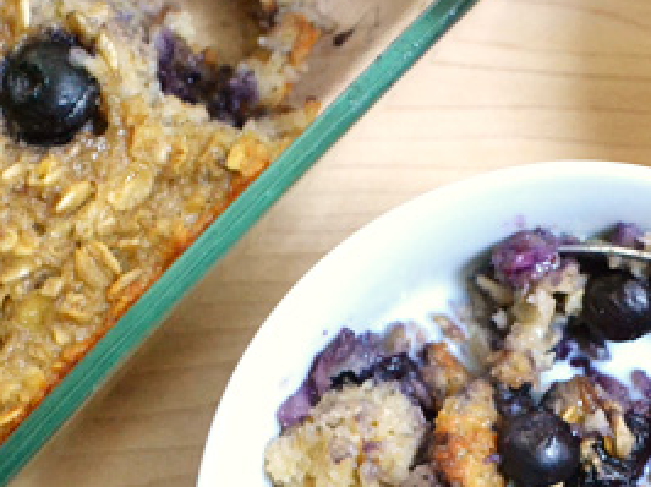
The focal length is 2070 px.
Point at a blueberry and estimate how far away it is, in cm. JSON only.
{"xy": [47, 91], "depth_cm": 33.2}
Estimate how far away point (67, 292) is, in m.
0.34
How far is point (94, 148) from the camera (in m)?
0.34
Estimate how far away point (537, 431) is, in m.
0.33
